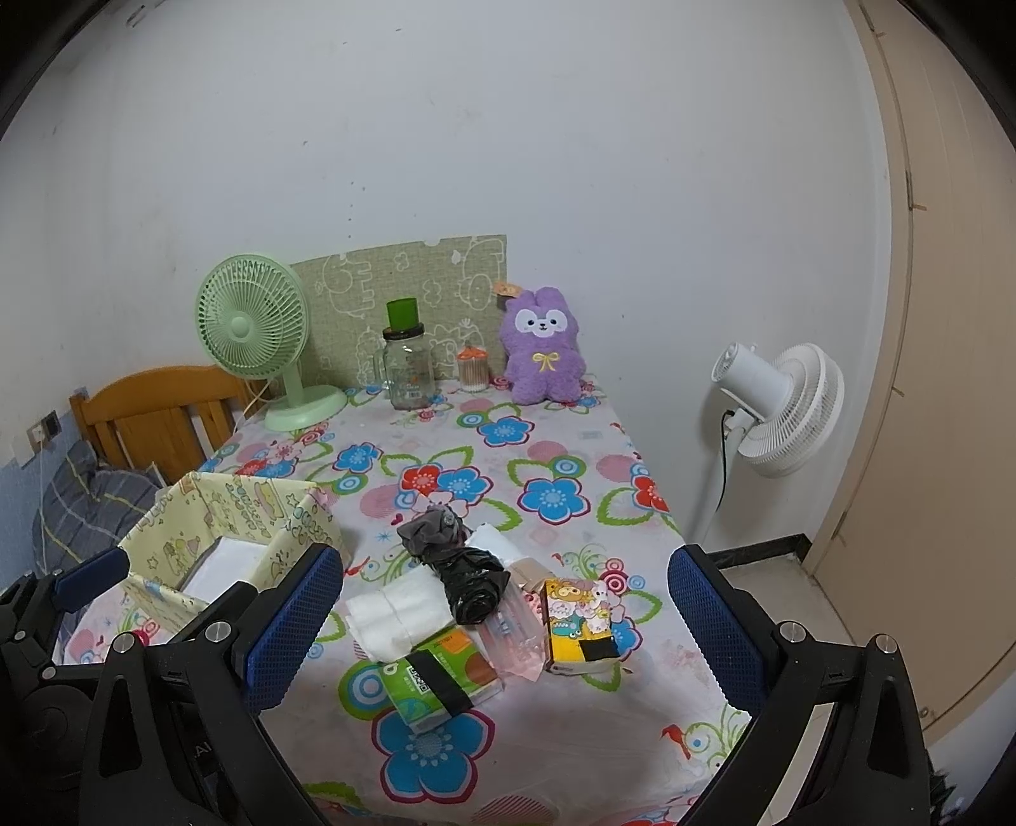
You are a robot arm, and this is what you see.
Operator: If you removed whichever of the green fan located at x=252, y=314 or the yellow cartoon tissue pack located at x=576, y=606 is further right in the image, which would remain?
(1) the green fan
(2) the yellow cartoon tissue pack
Robot: 1
Operator: To approach the green fan located at x=252, y=314 from the side away from the purple plush located at x=538, y=328, do I come in from the right or left, in the camera view?
(1) left
(2) right
Robot: 1
Operator: Is a rightward move in the image the correct choice for getting from the yellow cartoon tissue pack located at x=576, y=606 to the white fan located at x=792, y=399?
(1) no
(2) yes
Robot: 2
Operator: Of the two upright gridlines in a rule-of-thirds overlay, which one, right or left, is closer to the white fan located at x=792, y=399?
(1) right
(2) left
Robot: 1
Operator: Would it be incorrect to say the purple plush located at x=538, y=328 sits farther from the lens than the yellow cartoon tissue pack located at x=576, y=606?
(1) no
(2) yes
Robot: 1
Operator: Were the two exactly the same model, which would appear tinier in this gripper's view, the yellow cartoon tissue pack located at x=576, y=606 or the purple plush located at x=538, y=328?
(1) the yellow cartoon tissue pack
(2) the purple plush
Robot: 2
